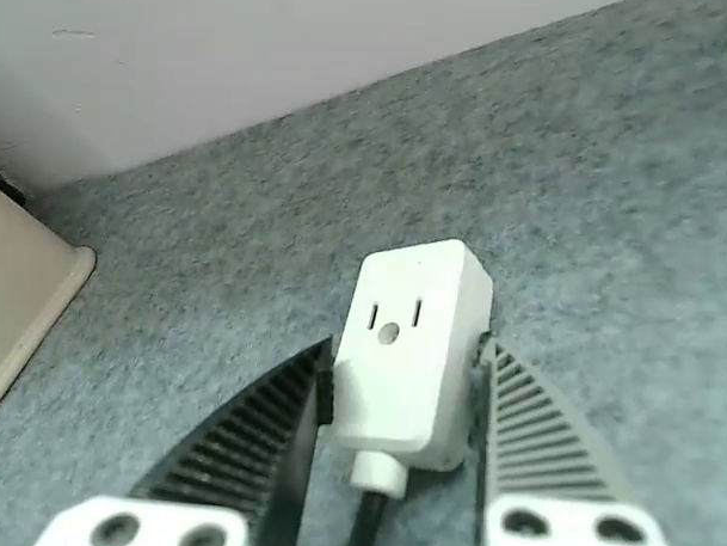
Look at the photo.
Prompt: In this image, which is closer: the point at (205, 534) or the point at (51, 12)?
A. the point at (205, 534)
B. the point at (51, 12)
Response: A. the point at (205, 534)

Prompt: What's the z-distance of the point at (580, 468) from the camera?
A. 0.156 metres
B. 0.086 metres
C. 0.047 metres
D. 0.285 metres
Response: B. 0.086 metres

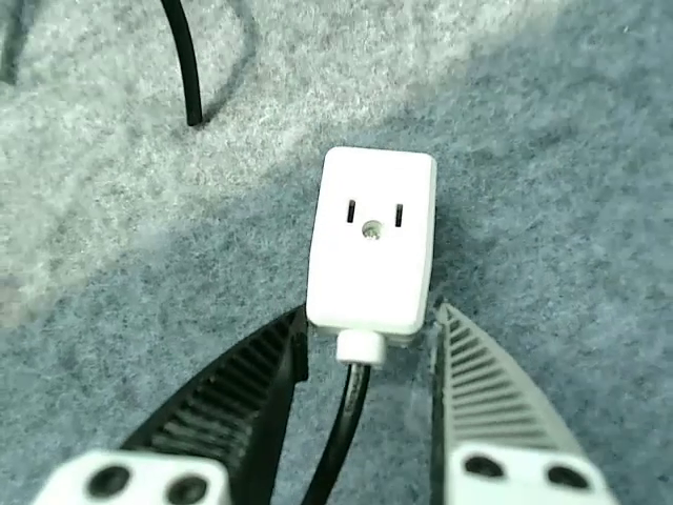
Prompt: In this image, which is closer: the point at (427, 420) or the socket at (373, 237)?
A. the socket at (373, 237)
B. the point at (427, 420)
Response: A. the socket at (373, 237)

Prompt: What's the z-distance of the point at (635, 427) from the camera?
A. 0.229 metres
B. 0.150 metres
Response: B. 0.150 metres

